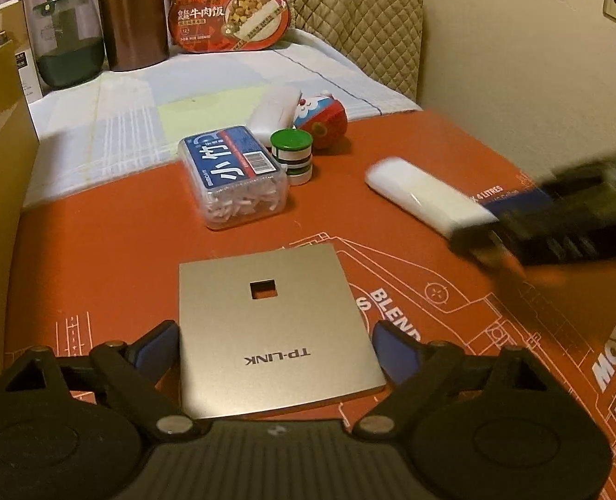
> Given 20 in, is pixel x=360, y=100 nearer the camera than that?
yes
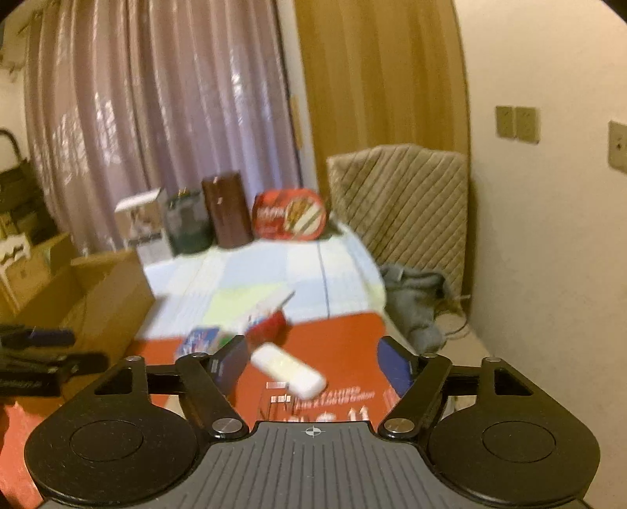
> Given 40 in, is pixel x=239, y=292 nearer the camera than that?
yes
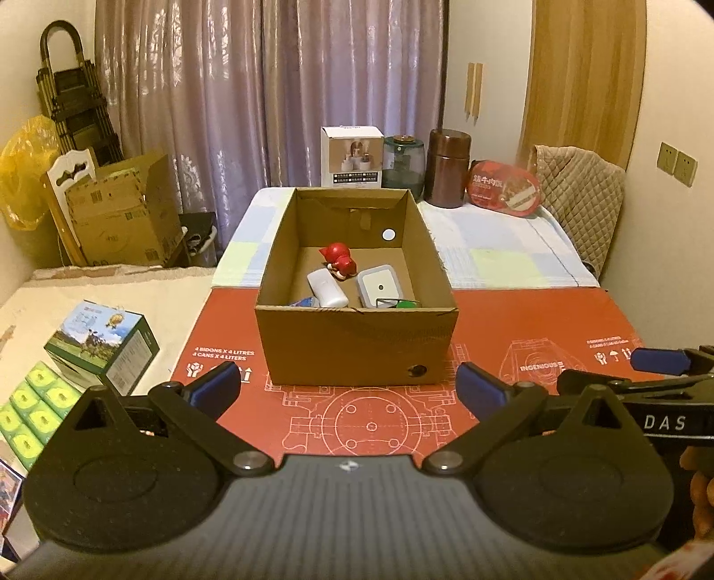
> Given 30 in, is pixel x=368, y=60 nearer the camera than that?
no
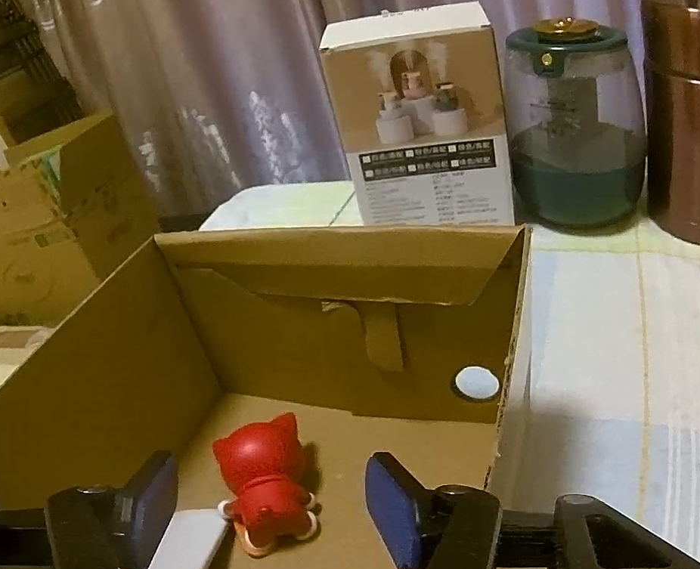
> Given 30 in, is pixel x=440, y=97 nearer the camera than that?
yes
